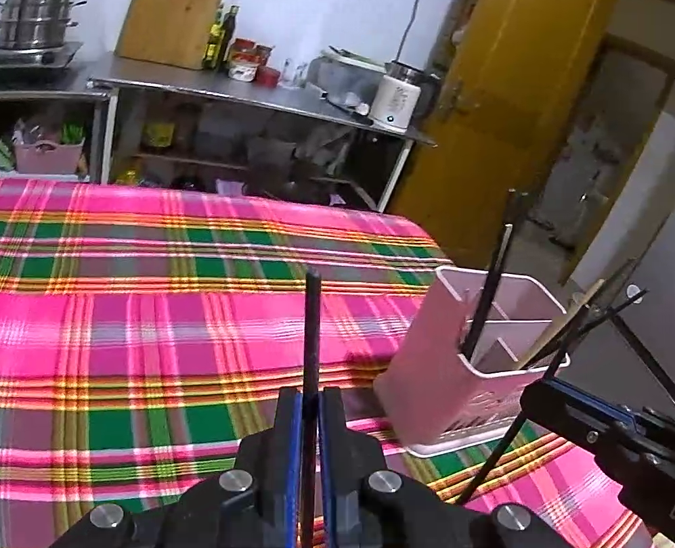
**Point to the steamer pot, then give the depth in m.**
<37, 15>, 0.79 m

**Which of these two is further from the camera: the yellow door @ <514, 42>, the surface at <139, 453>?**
the yellow door @ <514, 42>

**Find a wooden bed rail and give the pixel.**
no wooden bed rail in this image

